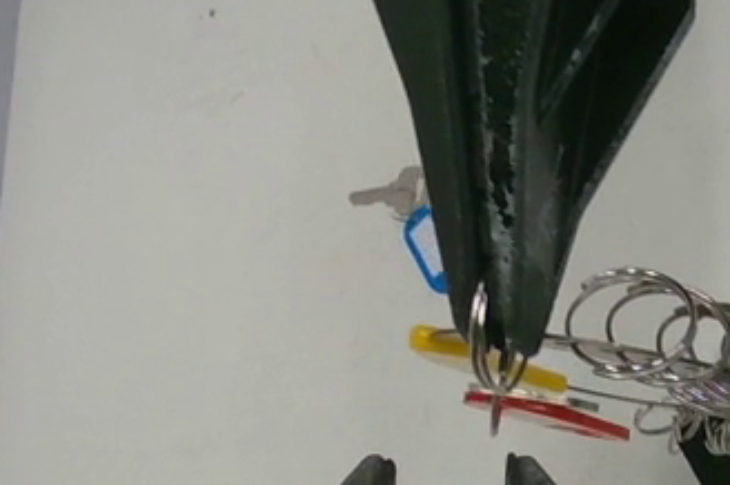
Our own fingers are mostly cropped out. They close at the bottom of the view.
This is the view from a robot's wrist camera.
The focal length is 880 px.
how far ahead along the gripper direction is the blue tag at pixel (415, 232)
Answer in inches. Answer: The blue tag at pixel (415, 232) is 9.7in ahead.
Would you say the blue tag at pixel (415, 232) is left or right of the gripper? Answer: Left, that's it.
